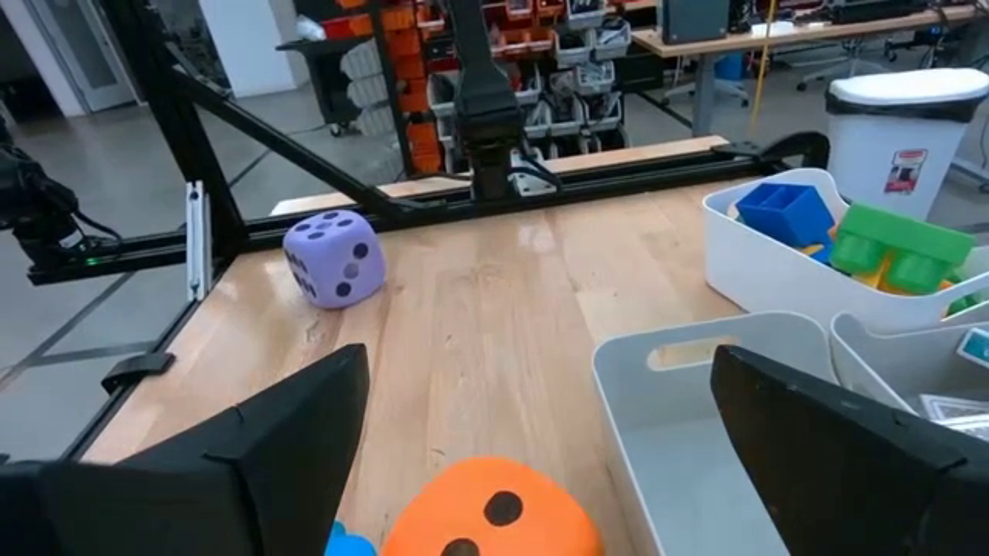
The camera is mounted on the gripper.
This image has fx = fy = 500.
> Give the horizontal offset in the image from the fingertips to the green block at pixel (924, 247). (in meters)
0.257 meters right, approximately.
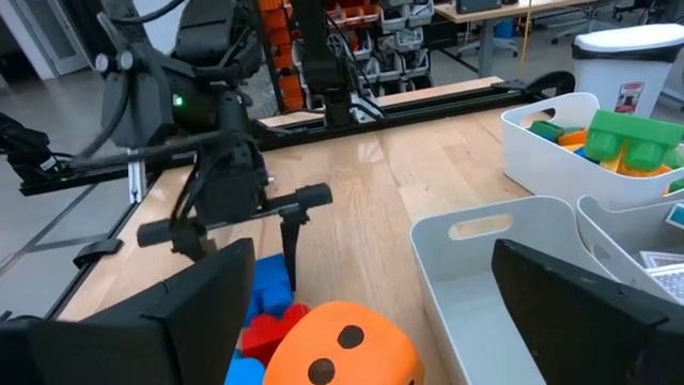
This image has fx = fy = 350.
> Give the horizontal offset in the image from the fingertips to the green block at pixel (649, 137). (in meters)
0.258 meters right, approximately.
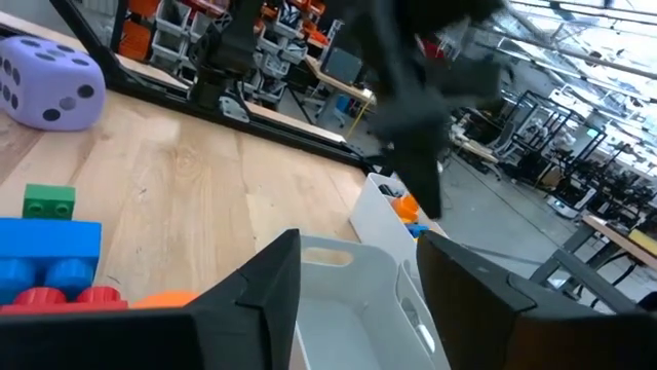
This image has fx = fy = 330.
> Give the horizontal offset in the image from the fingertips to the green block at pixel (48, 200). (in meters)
0.235 meters left, approximately.
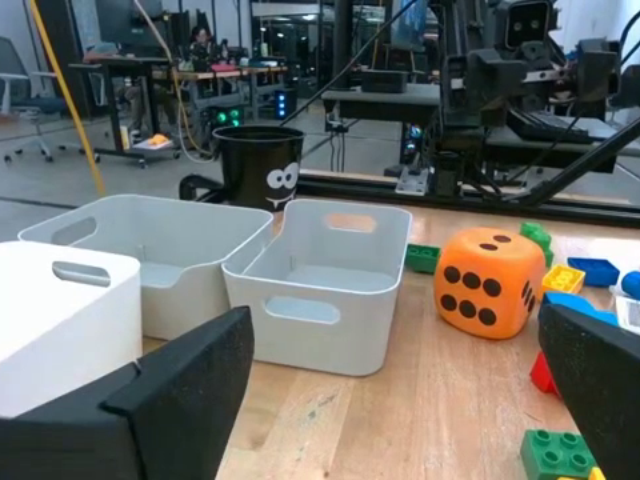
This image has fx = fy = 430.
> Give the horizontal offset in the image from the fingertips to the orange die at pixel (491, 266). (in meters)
0.108 meters right, approximately.
